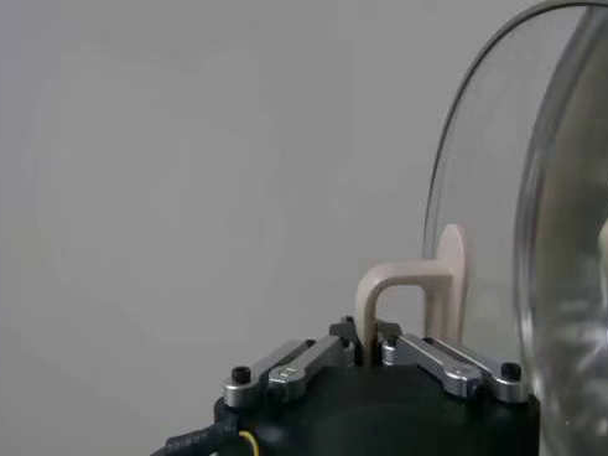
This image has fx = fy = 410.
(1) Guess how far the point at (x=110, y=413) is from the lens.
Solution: 571mm
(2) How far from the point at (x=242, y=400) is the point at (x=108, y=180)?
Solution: 479mm
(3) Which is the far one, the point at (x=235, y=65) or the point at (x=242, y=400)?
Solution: the point at (x=235, y=65)
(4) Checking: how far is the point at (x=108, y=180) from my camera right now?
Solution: 553mm
